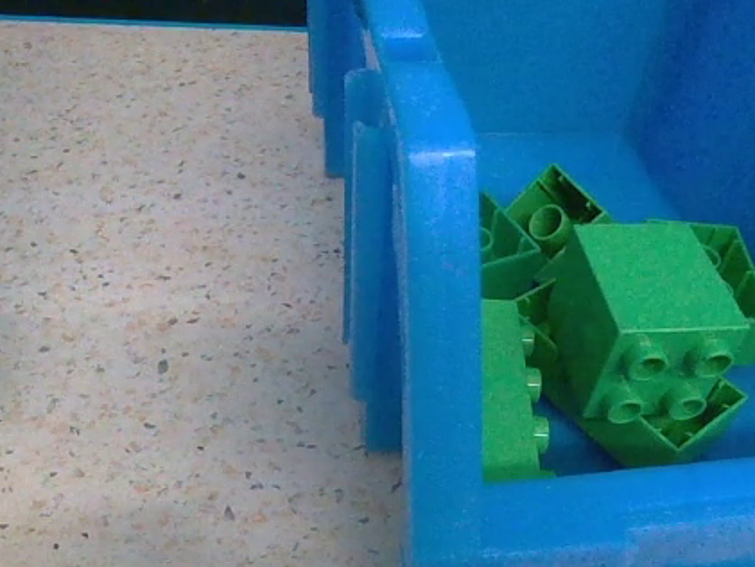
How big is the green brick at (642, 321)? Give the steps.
Actual size: about 4.8 cm
Endpoints: (550, 327), (742, 316)
Size in pixels = sqrt((742 - 550)^2 + (327 - 316)^2) = 192 px
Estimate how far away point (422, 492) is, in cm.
11.5
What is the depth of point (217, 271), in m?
0.25
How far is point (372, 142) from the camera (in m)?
0.12
